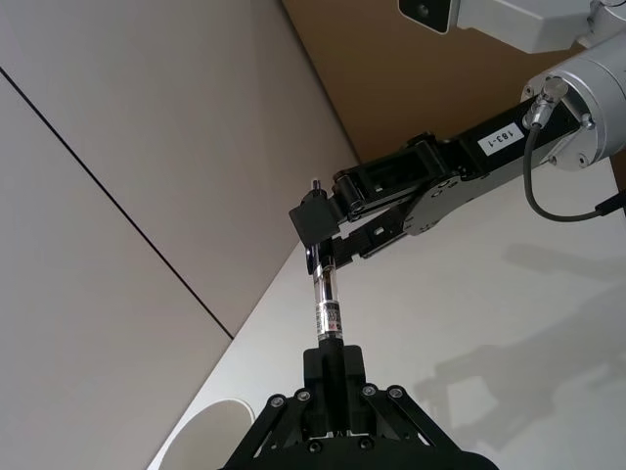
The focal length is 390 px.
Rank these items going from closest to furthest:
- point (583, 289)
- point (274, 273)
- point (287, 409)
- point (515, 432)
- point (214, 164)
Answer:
point (287, 409) → point (515, 432) → point (583, 289) → point (214, 164) → point (274, 273)

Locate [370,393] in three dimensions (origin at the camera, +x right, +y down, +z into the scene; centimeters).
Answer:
(2.2, 6.6, 15.5)

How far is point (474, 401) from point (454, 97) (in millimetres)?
587

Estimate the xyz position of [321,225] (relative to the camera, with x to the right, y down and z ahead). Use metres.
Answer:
(0.003, -0.001, 0.166)

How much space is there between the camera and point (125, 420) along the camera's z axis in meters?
0.45

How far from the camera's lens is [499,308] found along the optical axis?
41.6 cm

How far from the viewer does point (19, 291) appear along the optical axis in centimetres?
39.2

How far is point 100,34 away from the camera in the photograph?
49.4 cm

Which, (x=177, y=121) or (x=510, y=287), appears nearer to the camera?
(x=510, y=287)

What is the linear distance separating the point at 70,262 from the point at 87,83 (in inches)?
8.78

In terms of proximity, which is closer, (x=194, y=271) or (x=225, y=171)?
(x=194, y=271)

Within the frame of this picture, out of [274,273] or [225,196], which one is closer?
[225,196]

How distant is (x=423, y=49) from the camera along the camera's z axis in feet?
2.33

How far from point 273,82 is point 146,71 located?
0.27 metres

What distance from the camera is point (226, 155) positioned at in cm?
63.9

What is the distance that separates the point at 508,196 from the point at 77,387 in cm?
61.3

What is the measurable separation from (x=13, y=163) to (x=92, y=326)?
197 millimetres

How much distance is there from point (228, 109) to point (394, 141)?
0.39m

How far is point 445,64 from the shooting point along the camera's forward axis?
2.329 feet

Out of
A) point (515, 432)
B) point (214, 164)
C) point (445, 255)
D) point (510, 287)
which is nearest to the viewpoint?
point (515, 432)

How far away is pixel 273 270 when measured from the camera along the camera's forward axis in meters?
0.69

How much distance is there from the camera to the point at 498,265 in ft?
1.54

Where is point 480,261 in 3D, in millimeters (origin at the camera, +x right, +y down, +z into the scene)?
(210, 42, 486)
